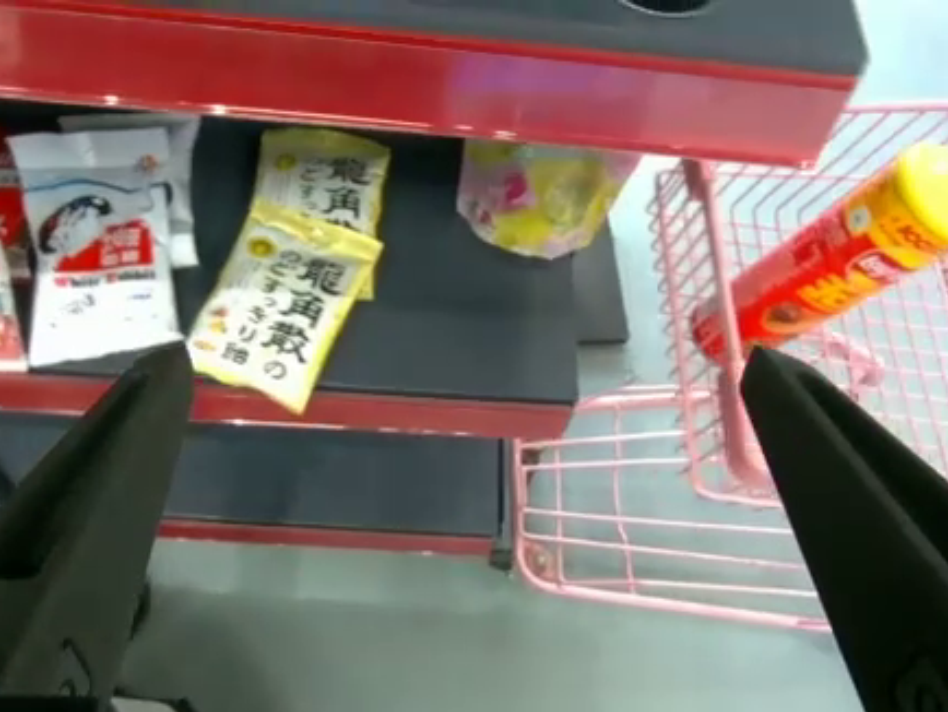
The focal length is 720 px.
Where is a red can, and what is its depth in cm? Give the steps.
Position in the image: (850, 241)
Edges: (834, 206), (879, 290)
Apparent span = √((879 - 834)² + (290 - 206)²) = 95 px
Actual span ≈ 6.4 cm
Distance = focal length × actual span / apparent span = 720 × 6.4 / 95 = 48.5 cm
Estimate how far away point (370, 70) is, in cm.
29.1
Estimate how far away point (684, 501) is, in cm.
119.0
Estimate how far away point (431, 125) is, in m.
0.31
